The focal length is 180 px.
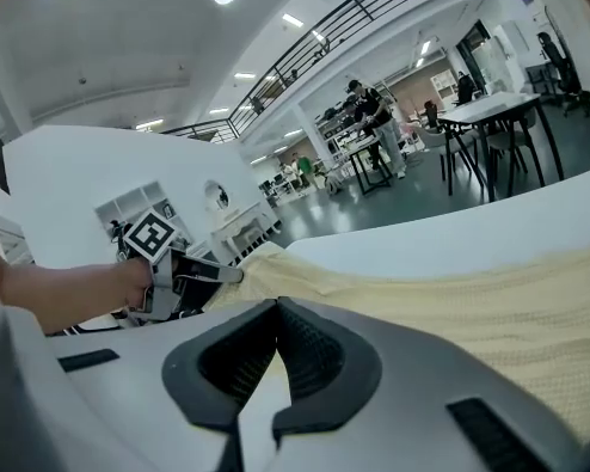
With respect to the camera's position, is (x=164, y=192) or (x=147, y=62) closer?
(x=164, y=192)

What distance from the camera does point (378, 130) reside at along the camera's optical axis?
2.673m

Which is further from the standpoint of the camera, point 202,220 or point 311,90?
point 311,90

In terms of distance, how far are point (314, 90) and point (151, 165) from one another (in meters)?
3.976

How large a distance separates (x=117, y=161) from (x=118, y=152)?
0.184 metres

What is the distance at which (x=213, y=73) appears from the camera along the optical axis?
177.24 inches

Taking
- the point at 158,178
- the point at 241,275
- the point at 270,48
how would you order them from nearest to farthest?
the point at 241,275, the point at 158,178, the point at 270,48

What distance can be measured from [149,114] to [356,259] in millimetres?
8862

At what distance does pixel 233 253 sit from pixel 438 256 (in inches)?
120.33

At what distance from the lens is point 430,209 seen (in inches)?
63.36

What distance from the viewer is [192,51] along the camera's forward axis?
3.265 meters

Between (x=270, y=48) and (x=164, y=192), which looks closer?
(x=164, y=192)

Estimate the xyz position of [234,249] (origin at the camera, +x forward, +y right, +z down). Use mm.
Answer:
(2819, -960, 225)

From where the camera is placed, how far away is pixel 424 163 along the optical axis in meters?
2.627

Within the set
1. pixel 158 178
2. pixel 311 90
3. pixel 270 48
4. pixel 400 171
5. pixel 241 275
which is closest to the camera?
pixel 241 275

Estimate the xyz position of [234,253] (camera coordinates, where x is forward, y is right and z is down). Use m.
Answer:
(3.037, -1.033, 0.326)

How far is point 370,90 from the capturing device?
2.488 m

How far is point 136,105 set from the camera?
4.046 metres

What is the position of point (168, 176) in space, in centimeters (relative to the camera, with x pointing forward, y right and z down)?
(238.0, -200.9, -90.5)

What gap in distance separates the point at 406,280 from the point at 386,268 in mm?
59

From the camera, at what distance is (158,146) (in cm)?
228.4

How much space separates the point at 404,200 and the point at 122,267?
8.262 feet

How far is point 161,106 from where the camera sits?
4944 millimetres
